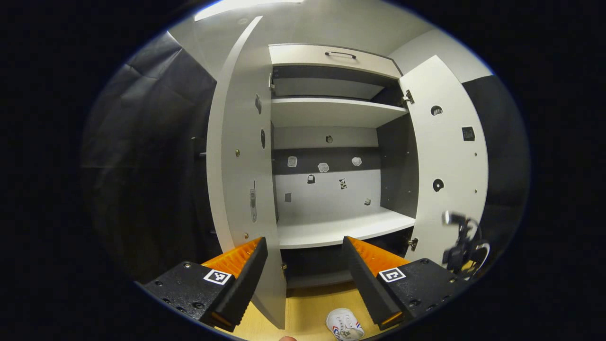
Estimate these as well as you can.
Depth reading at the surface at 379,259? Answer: 93 millimetres
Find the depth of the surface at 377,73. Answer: 402 millimetres
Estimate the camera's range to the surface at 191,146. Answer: 627 millimetres
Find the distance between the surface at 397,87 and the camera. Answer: 439 millimetres
